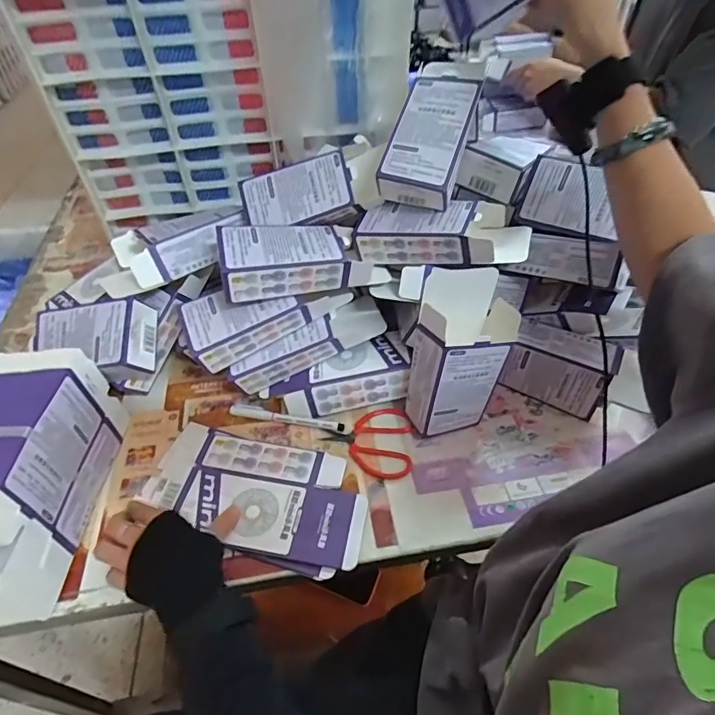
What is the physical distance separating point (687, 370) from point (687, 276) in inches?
2.80

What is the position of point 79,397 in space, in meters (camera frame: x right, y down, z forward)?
(-0.281, 0.041, 0.477)

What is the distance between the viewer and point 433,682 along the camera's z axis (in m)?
0.438

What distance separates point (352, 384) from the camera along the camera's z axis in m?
0.556

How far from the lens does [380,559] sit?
457 millimetres

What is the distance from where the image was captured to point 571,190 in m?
0.532

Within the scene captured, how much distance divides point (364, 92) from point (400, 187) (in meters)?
0.151

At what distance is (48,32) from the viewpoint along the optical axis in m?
0.514

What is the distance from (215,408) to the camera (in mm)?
585

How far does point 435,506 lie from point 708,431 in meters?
0.264

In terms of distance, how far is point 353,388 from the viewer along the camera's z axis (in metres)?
0.559

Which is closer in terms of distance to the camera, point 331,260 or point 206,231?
point 331,260

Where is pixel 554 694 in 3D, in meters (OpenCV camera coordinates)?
(0.107, 0.183, 0.257)

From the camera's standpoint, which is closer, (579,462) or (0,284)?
(579,462)

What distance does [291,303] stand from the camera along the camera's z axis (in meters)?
0.524

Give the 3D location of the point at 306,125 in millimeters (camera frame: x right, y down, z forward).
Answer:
(-65, -296, 602)

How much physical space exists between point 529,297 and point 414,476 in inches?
11.21

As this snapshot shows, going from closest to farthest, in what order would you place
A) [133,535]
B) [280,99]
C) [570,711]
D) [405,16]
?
[570,711] < [133,535] < [405,16] < [280,99]

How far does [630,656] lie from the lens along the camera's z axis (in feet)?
0.727

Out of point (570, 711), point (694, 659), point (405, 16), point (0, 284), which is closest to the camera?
point (694, 659)

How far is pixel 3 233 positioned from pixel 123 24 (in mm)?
1164

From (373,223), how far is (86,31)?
1.235 ft

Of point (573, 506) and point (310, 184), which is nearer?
point (573, 506)
